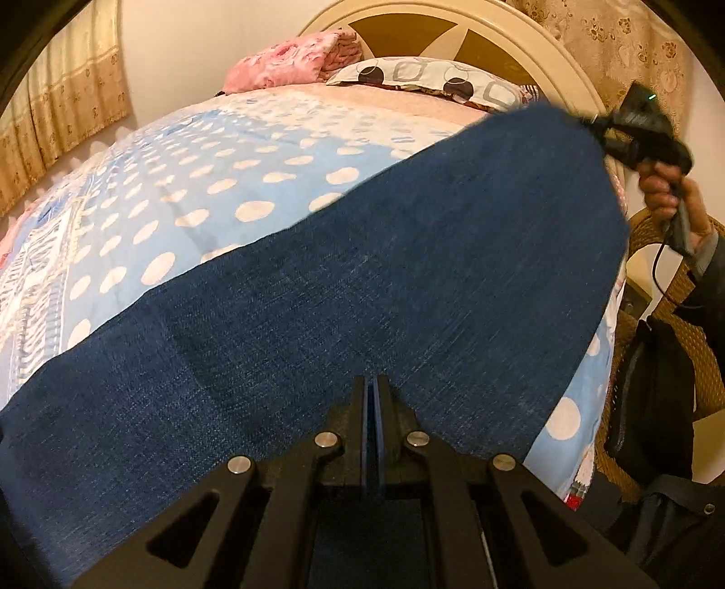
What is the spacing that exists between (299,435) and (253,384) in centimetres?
3.0

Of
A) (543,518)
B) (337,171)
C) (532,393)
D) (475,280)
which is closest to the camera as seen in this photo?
(543,518)

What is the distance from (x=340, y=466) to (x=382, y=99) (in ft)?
2.348

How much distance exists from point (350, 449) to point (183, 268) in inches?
6.45

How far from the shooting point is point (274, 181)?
23.2 cm

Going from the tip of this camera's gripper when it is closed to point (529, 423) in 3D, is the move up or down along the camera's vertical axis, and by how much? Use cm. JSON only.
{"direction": "down", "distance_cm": 2.2}

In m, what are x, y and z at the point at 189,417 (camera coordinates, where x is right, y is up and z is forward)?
(-0.074, -0.045, 0.094)

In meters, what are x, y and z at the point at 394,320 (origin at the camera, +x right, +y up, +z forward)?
(0.015, -0.004, 0.137)

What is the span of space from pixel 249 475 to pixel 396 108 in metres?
0.644

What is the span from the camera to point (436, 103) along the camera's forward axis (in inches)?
20.94

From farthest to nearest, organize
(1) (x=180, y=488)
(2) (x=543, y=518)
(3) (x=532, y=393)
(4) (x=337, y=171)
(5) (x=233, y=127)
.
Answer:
(5) (x=233, y=127) > (4) (x=337, y=171) > (3) (x=532, y=393) > (1) (x=180, y=488) > (2) (x=543, y=518)

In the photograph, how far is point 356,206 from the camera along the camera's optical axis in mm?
187

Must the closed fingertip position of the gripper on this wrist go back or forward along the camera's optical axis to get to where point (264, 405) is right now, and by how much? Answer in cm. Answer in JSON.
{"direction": "back", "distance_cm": 2.5}

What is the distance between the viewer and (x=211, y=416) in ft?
0.317

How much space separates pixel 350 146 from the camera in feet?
0.962

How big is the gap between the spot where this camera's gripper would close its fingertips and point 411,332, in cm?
3.4

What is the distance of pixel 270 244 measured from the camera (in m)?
0.161

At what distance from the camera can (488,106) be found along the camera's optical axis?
508 millimetres

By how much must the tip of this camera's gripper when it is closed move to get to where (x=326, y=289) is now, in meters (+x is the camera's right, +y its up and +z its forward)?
(-0.020, 0.047, 0.018)

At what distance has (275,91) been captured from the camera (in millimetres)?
641

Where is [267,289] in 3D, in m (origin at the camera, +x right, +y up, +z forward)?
(-0.052, 0.012, 0.143)

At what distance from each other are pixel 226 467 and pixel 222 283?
106 millimetres

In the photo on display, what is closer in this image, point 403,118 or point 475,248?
point 475,248

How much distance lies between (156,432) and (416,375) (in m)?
0.121

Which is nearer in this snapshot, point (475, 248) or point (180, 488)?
point (180, 488)

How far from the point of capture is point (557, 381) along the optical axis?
128 millimetres

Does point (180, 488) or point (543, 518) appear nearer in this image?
point (543, 518)
